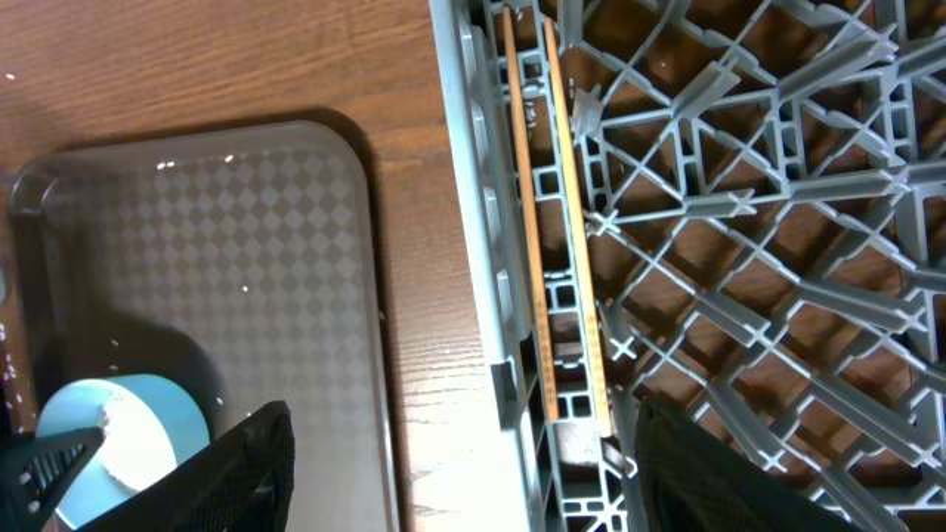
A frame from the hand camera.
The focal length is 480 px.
Prompt: On which side should I place a label so it stays clear of the small light-blue cup @ (96, 494), left or right?
A: right
B: left
Response: A

Prompt: In a per-half count of items, which half's total, left or right, does the small light-blue cup @ (96, 494) add to?
A: left
B: right
Response: A

